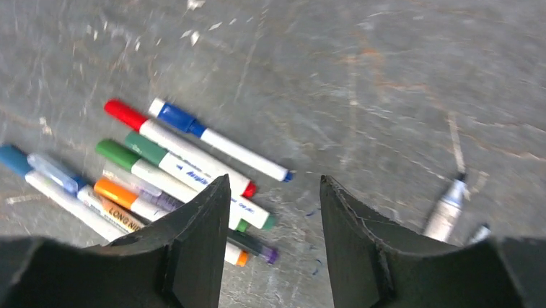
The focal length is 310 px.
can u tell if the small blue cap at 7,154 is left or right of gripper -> left
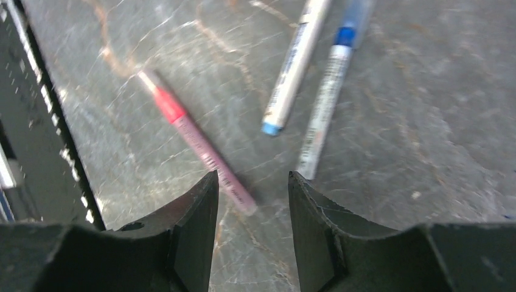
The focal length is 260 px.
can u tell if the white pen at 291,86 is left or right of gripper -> right
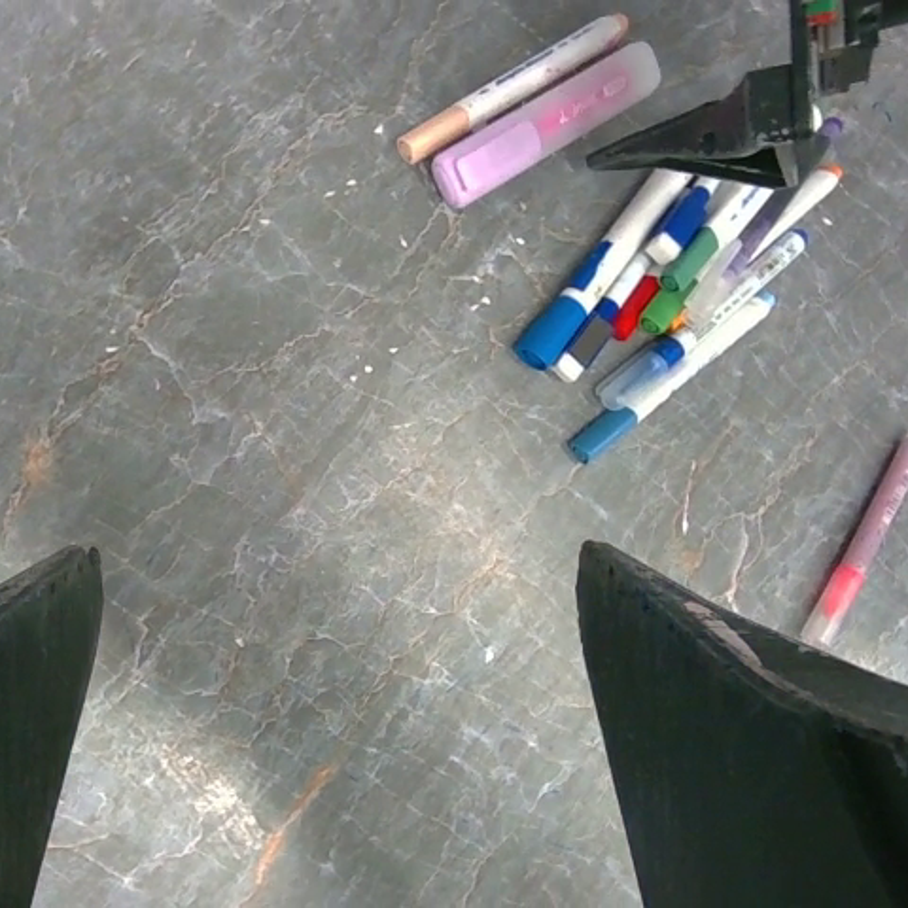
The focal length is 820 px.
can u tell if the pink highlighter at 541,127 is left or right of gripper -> right
